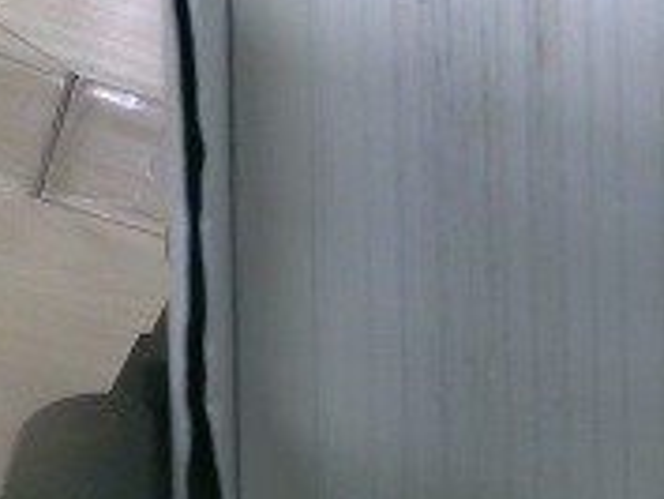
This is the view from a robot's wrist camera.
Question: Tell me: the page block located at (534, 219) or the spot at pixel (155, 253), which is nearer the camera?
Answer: The page block located at (534, 219)

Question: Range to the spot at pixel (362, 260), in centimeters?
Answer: 6.3 cm

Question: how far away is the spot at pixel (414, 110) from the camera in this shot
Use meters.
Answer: 0.062 m

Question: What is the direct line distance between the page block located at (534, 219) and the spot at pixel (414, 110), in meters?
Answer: 0.012 m

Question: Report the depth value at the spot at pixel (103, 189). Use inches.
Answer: 11.6 in

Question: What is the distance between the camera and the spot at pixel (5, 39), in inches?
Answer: 11.7 in

